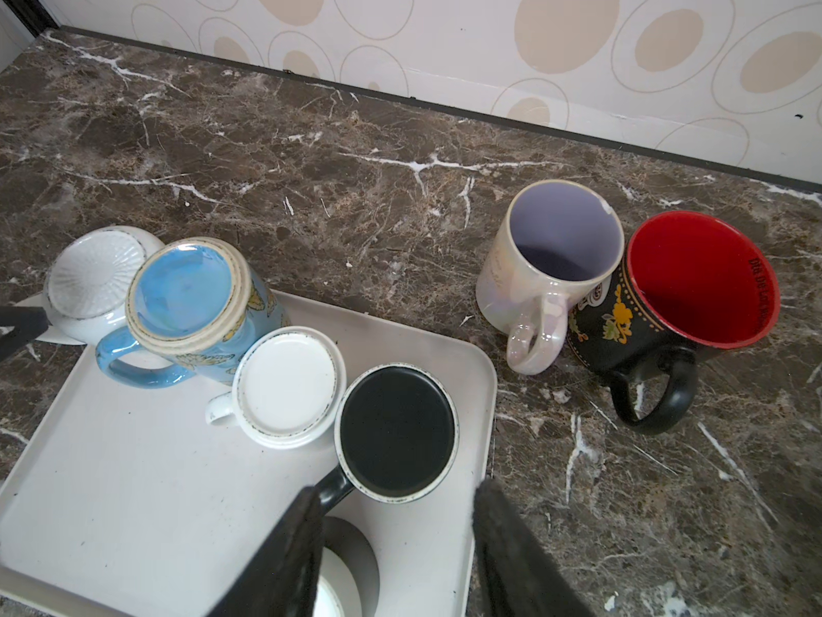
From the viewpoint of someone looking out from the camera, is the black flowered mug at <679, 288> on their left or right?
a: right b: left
a
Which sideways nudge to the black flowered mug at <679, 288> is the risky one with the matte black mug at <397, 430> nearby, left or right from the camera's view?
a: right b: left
b
